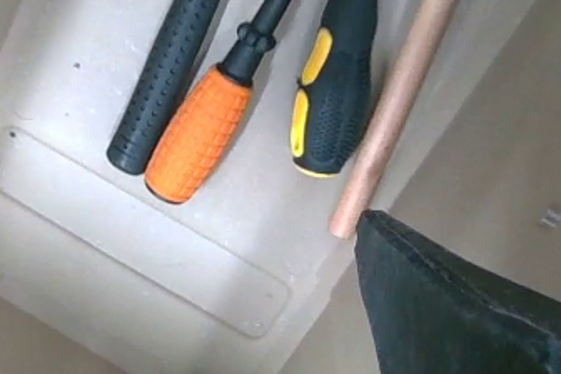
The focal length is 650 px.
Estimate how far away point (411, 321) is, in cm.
11.5
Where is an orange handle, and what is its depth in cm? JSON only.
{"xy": [191, 147], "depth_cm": 28.0}
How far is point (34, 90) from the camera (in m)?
0.314
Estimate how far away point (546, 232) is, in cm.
16.0
